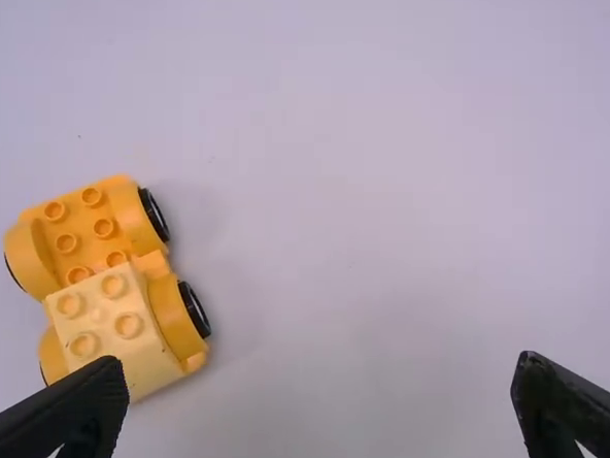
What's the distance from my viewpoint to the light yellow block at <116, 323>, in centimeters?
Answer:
15 centimeters or so.
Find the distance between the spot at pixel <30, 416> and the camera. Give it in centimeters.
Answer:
About 7 centimeters.
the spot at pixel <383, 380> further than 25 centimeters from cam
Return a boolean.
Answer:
false
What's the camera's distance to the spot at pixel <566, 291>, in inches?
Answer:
Maybe 8 inches.
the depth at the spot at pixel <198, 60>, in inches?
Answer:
Around 9 inches.
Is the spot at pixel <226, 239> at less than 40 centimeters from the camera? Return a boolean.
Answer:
true
